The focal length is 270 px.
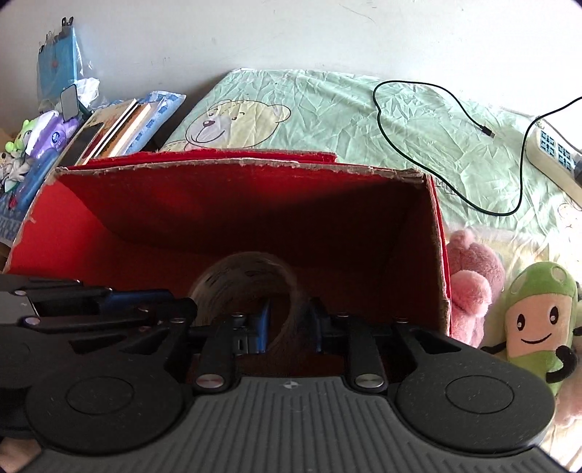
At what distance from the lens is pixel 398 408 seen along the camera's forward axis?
1.83 inches

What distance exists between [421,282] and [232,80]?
495 millimetres

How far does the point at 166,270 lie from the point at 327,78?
40.6cm

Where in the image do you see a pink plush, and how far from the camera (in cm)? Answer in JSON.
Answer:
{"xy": [473, 284], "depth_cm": 13.6}

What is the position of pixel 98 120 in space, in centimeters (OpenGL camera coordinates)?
(-39.8, 23.4, -41.4)

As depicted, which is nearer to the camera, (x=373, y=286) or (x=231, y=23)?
(x=373, y=286)

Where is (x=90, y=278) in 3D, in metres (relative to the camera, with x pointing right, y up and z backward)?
(-0.211, -0.045, -0.223)

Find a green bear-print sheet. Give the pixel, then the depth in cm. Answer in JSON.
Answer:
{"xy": [327, 120], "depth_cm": 35.7}

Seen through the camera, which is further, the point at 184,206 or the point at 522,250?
the point at 522,250

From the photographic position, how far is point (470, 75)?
0.351m

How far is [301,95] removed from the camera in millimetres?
399

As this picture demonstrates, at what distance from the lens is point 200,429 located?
4.0 cm

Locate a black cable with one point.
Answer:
[416,162]

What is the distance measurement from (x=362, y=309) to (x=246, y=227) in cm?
11.6

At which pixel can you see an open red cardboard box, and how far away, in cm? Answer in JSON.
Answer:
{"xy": [109, 233], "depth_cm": 25.1}

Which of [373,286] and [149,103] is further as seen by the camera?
[149,103]

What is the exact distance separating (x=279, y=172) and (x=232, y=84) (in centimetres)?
40.1

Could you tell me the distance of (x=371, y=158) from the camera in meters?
0.312

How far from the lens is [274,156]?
0.141 metres

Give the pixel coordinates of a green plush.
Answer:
(538, 320)

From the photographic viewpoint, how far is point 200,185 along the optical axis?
16.3cm

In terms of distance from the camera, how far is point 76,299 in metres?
0.112
